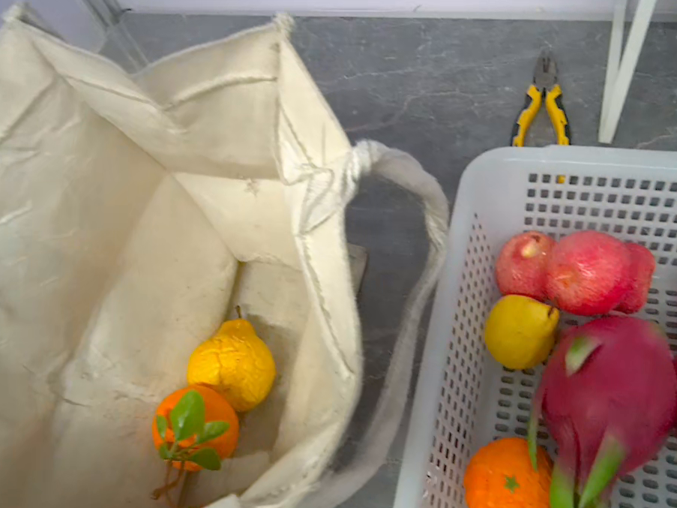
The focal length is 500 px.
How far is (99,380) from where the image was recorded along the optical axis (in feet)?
1.284

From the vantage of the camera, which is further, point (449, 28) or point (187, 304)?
point (449, 28)

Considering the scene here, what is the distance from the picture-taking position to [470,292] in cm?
38.0

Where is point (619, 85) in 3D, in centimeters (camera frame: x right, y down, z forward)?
(25.6, -14.1, 44.1)

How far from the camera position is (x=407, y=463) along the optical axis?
292 mm

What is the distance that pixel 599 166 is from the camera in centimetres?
36.9

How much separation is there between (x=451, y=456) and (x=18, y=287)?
0.296 m

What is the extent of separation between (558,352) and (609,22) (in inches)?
17.34

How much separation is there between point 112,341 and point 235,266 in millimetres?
130

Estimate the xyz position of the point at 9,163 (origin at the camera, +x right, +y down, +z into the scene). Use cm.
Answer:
(-18.0, -4.5, 31.1)

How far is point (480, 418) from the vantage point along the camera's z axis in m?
0.382

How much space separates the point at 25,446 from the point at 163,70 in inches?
9.52

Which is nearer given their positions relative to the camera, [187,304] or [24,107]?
[24,107]

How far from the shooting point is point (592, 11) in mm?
601

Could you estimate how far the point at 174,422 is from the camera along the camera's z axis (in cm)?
35.5

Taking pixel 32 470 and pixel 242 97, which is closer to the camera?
pixel 242 97

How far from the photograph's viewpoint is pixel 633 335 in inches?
12.12
